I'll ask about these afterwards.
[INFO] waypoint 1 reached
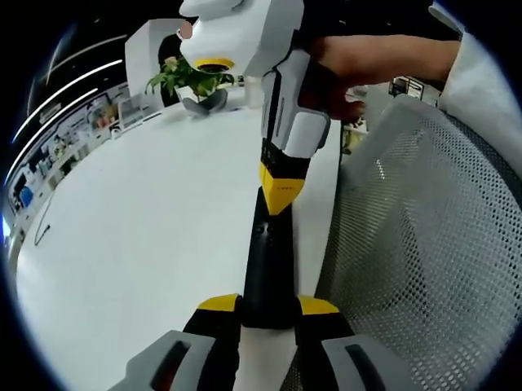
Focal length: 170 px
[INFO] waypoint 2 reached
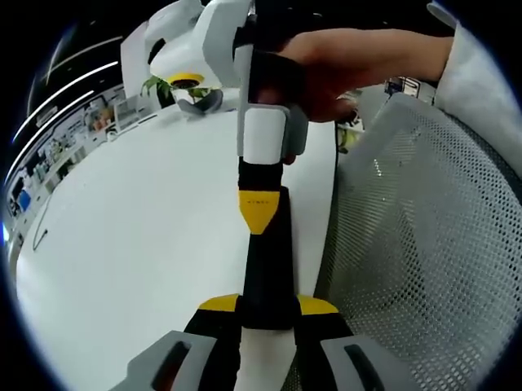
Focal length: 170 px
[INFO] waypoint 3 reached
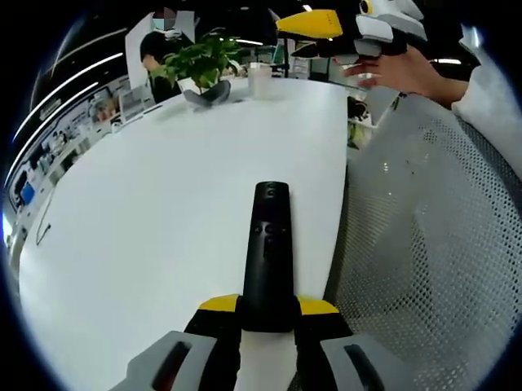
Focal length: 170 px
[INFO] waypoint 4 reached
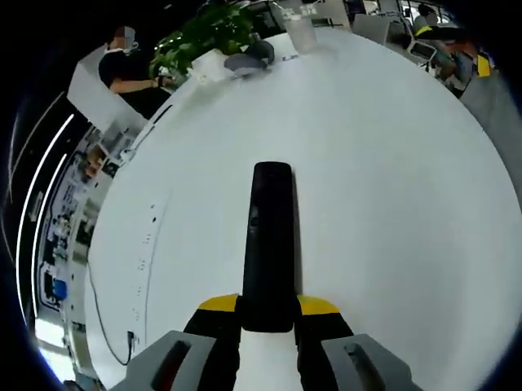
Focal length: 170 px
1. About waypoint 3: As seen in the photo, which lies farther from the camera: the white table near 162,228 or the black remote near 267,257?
Of the white table near 162,228 and the black remote near 267,257, the one with the larger depth is the white table.
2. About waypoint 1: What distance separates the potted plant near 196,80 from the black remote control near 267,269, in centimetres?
The distance of the potted plant near 196,80 from the black remote control near 267,269 is about 66.6 cm.
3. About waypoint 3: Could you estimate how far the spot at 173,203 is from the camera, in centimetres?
Seen from the camera, the spot at 173,203 lies at a depth of 19.5 cm.
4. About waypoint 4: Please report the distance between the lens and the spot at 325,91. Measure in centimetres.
The camera's distance to the spot at 325,91 comes out to 22.3 cm.
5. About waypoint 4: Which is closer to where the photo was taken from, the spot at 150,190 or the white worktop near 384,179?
Of the spot at 150,190 and the white worktop near 384,179, the camera is closer to the white worktop near 384,179.
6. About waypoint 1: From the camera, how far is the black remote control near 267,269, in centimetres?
The black remote control near 267,269 has a depth from the camera of 12.3 cm.
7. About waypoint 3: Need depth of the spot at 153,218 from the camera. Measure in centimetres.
The camera is separated from the spot at 153,218 by 17.9 cm.
